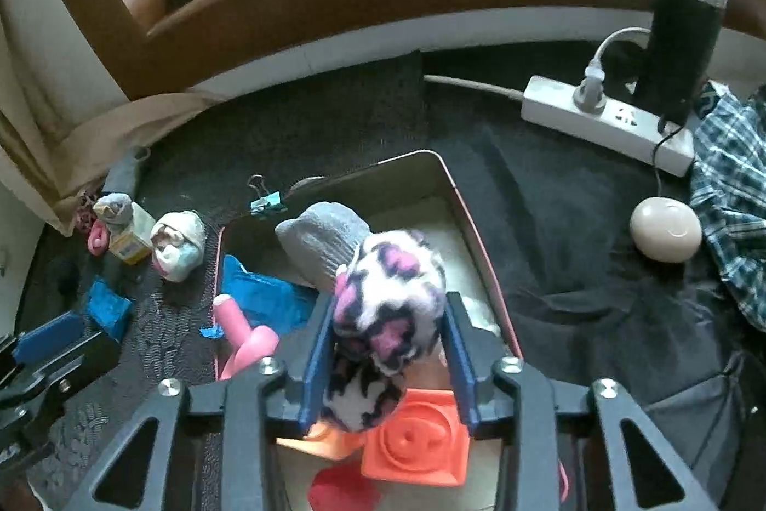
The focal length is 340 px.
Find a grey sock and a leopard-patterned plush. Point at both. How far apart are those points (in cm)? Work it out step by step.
Grey sock: pixel (323, 236), depth ≈ 20.1 cm
Leopard-patterned plush: pixel (389, 280), depth ≈ 10.2 cm
Difference in the image plane ≈ 4.0 cm
Depth difference = 20.1 − 10.2 = 9.9 cm
Total distance = √(difference in the image plane² + depth difference²) = √(4.0² + 9.9²) = 10.7 cm
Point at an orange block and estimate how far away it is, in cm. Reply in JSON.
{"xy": [416, 444], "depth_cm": 13.8}
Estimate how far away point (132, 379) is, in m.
0.24
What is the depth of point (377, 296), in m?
0.10
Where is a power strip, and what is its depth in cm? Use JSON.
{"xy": [607, 121], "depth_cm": 25.3}
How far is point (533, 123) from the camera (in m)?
0.30
